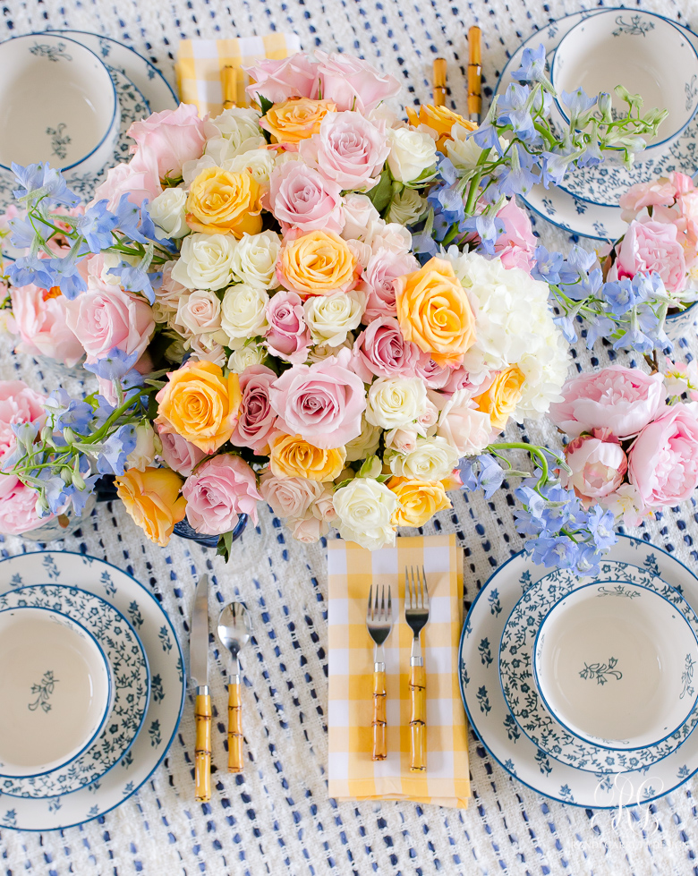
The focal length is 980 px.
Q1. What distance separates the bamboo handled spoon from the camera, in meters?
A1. 1.034 meters

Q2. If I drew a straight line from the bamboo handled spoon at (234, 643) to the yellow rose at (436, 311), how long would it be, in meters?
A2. 0.495 meters

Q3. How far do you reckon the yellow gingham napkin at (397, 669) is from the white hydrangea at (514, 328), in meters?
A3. 0.463 meters

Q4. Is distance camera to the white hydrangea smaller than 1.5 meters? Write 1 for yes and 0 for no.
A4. 1

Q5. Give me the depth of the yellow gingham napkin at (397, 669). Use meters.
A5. 1.039 meters

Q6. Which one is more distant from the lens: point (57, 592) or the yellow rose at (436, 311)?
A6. Point (57, 592)

